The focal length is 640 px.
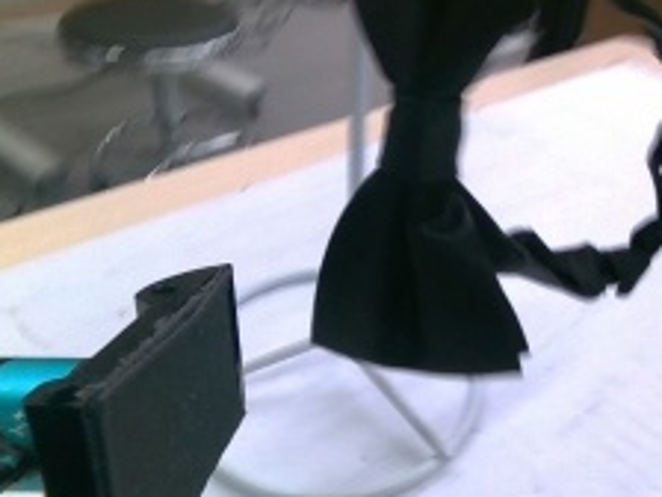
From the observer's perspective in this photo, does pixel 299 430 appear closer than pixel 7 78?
Yes

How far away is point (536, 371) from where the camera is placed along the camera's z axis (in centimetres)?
28.8

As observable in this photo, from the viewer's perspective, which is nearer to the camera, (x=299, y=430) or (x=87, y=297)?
(x=299, y=430)

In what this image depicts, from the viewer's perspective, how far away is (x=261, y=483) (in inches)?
9.78

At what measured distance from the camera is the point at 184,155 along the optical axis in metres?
1.60

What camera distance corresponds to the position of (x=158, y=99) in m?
1.42

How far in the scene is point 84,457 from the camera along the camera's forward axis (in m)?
0.07

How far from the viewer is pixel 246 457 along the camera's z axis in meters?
0.26

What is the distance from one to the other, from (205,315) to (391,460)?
186 millimetres

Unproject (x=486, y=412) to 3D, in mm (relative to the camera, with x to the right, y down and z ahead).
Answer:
(68, 72, 270)

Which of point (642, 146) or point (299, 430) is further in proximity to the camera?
point (642, 146)

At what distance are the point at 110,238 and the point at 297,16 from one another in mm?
2335

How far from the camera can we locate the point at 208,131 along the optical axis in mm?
1787

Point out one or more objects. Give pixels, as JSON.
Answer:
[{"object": "black bow tie", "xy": [421, 229]}]

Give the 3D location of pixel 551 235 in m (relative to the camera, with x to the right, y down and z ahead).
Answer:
(0.132, -0.008, 0.369)

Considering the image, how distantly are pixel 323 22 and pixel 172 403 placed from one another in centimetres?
256.2

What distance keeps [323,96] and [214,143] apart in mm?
439

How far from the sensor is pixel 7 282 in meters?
0.34
